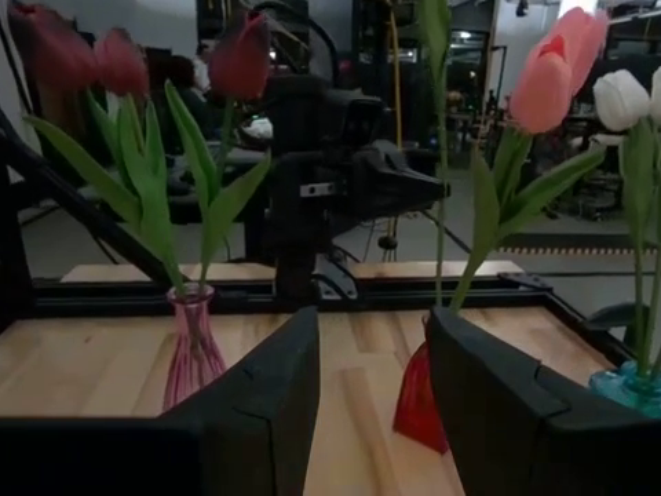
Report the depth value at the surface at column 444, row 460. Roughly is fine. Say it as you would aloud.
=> thirty-seven centimetres
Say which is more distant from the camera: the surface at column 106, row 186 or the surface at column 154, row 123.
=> the surface at column 154, row 123
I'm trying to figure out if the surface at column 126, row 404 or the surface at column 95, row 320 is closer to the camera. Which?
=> the surface at column 126, row 404
